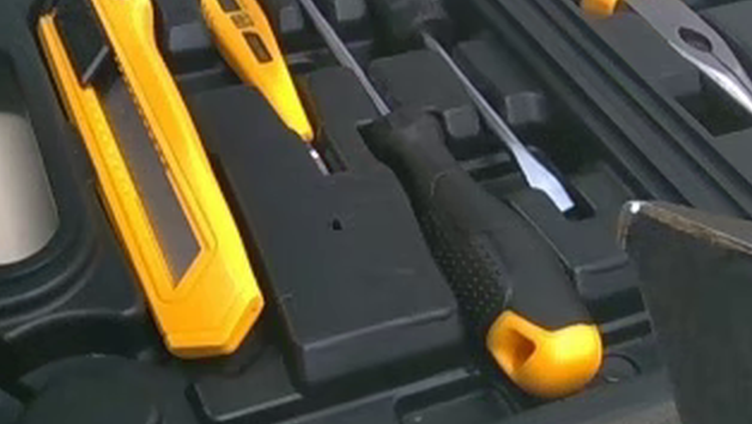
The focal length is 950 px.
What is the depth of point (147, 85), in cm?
25.3
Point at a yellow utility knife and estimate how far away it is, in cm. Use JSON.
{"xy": [125, 104], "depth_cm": 25.3}
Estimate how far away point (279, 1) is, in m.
0.293
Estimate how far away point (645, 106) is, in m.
0.250
